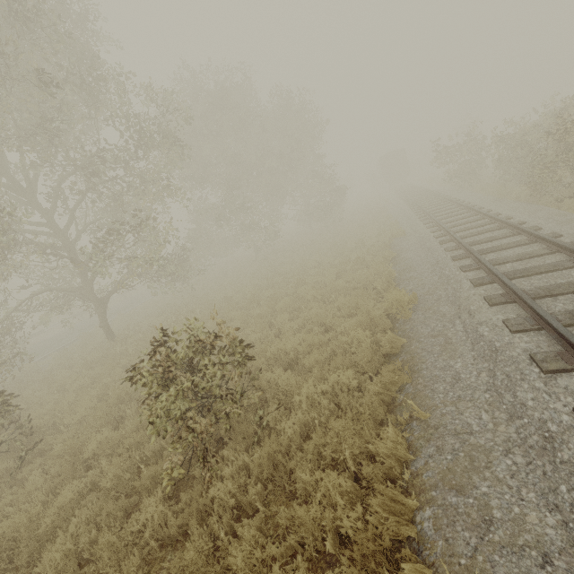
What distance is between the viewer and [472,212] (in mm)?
12742

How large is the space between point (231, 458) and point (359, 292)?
604 centimetres

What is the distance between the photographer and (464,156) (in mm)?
20922

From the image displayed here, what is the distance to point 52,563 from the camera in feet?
12.5

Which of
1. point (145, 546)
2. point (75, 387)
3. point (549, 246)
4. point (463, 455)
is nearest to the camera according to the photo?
point (463, 455)

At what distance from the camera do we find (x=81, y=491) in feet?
17.6

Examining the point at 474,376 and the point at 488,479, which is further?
the point at 474,376

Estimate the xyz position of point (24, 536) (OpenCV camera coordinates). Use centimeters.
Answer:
(-402, 383, 440)

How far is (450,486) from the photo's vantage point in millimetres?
3037

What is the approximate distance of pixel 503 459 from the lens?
3082 millimetres

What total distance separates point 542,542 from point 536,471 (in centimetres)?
67

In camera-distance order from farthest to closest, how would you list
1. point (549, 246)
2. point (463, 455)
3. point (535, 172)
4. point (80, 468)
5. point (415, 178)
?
point (415, 178) → point (535, 172) → point (549, 246) → point (80, 468) → point (463, 455)

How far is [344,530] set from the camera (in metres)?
3.19

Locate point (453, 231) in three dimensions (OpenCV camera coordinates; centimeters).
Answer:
(631, -209, 1089)

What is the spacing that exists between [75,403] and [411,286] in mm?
10728

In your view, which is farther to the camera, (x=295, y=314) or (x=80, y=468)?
(x=295, y=314)

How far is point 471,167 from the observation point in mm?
20000

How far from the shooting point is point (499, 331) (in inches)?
189

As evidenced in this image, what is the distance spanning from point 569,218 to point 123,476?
13.4 meters

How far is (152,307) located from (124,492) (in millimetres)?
15279

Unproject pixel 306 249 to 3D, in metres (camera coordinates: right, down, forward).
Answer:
(1.39, -2.67, 20.62)

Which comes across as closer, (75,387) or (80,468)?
(80,468)

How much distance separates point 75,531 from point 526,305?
26.3 ft
